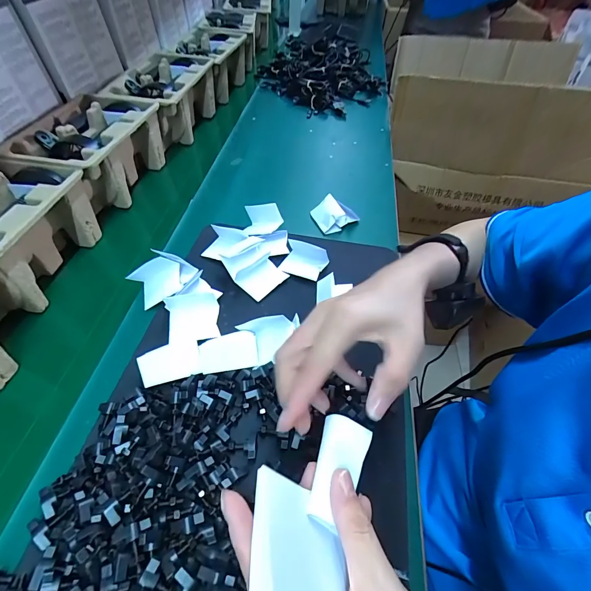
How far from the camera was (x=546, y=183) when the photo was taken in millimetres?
741

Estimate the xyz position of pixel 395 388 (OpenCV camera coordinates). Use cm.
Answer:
(6.1, 5.7, 20.4)

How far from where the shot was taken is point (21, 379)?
1.291 ft

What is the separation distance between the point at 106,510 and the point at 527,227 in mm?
433

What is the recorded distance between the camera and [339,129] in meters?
0.741

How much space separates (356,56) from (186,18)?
0.451m

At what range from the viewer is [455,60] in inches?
43.15

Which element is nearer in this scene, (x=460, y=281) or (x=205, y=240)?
(x=460, y=281)

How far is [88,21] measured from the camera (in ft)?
1.891

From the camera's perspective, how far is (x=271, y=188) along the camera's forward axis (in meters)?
0.640

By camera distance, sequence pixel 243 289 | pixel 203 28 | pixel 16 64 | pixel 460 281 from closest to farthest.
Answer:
1. pixel 460 281
2. pixel 243 289
3. pixel 16 64
4. pixel 203 28

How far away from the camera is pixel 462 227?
1.273 ft

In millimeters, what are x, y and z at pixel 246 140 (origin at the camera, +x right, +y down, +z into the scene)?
(-103, -322, 695)

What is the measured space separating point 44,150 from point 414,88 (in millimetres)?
660

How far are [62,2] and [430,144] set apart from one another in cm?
71.6

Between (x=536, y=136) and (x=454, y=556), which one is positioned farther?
(x=536, y=136)

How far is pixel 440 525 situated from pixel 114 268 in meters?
0.572

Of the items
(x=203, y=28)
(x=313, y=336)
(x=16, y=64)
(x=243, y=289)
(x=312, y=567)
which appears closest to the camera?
(x=312, y=567)

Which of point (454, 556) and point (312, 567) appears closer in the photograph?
point (312, 567)

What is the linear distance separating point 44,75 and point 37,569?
0.664 m

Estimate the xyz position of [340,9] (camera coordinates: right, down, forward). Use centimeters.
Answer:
(17.4, -109.4, 127.4)

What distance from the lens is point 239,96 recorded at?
928mm

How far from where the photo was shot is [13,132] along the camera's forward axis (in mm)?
497
